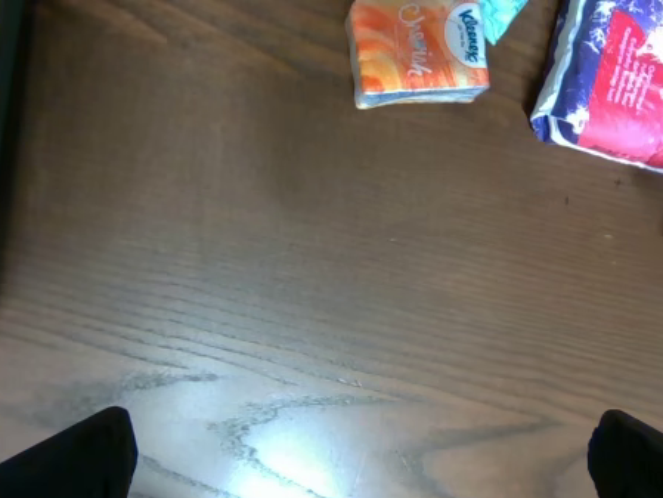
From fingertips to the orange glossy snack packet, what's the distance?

Approximately 0.226 m.

